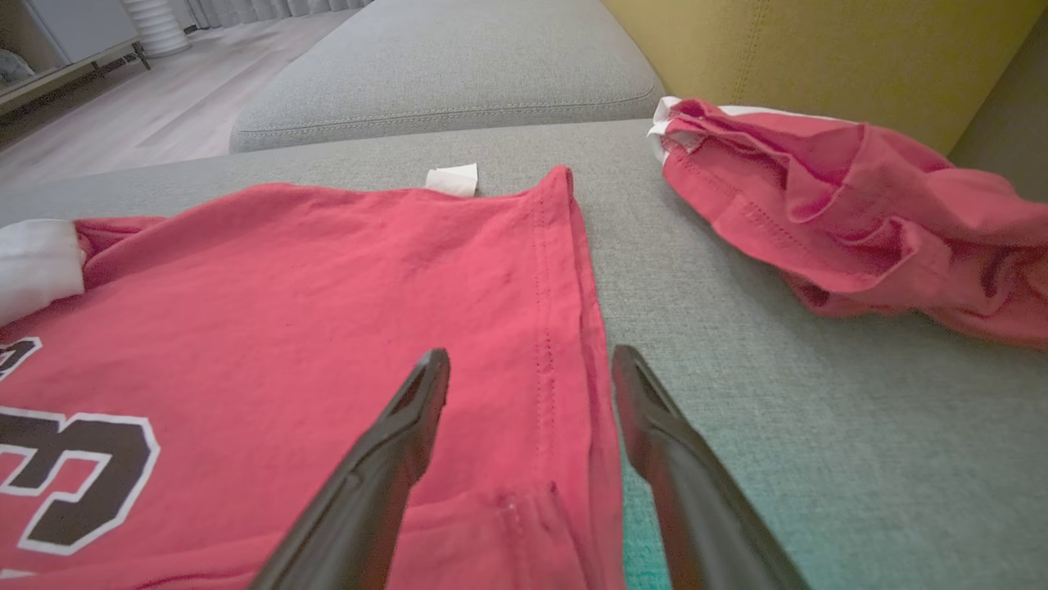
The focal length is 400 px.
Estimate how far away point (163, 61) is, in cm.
220.7
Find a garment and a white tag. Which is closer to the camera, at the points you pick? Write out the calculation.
Garment: at (893, 232), depth: about 12.0 cm
White tag: at (453, 181), depth: about 20.9 cm
Compare the depths: 12.0 < 20.9
Closer: garment
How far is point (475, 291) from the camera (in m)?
0.162
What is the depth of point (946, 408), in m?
0.128
